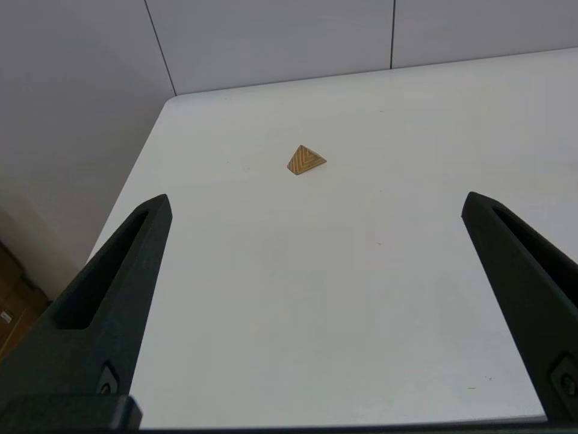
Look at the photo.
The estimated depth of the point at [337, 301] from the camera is 0.35 meters.
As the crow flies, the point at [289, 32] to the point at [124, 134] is 0.38 meters.
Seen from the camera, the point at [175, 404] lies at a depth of 0.29 meters.
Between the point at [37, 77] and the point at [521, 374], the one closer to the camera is the point at [521, 374].
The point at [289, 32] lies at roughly 0.65 meters from the camera.
